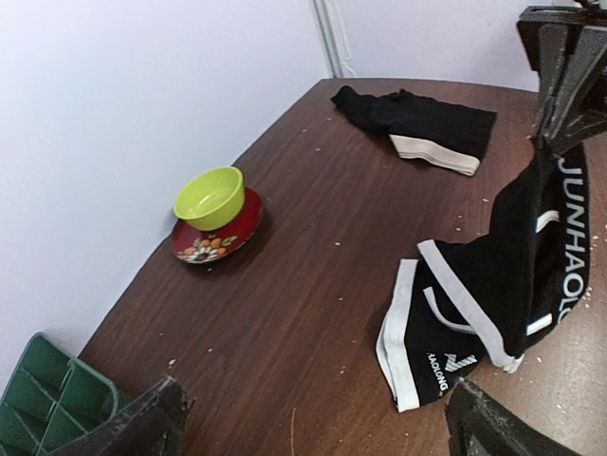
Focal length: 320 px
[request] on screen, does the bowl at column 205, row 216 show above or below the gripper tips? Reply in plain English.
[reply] In the image, the bowl at column 205, row 216 is above the gripper tips.
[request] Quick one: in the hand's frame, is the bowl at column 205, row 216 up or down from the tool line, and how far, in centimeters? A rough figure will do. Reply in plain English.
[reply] The gripper's vertical error to the bowl at column 205, row 216, expressed in its own frame, is 6 centimeters down.
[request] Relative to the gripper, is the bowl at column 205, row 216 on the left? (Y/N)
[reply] Y
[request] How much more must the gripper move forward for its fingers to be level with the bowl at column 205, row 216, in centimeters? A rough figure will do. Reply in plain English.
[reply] For the fingertips to be even with the bowl at column 205, row 216, the arm must advance 32 centimeters.
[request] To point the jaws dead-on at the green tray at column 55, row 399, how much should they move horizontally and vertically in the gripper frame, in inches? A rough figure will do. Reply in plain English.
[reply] Aligning the claw with the green tray at column 55, row 399 in the gripper's frame takes 12 inches to the left and 8 inches down.
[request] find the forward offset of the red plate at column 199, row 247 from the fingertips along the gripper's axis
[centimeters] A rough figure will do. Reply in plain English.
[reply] Along where the gripper points, the separation between its tips and the red plate at column 199, row 247 is 34 centimeters.
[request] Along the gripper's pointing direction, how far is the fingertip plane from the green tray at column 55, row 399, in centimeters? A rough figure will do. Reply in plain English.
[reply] Counting only the direction the gripper points, the green tray at column 55, row 399 is ahead of the jaw tips by 9 centimeters.
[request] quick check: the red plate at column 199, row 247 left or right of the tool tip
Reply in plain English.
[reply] The red plate at column 199, row 247 is positioned to the gripper's left.
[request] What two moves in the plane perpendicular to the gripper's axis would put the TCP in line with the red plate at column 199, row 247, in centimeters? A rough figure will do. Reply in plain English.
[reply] Aligning the claw with the red plate at column 199, row 247 in the tool frame takes 17 centimeters to the left and 11 centimeters down.
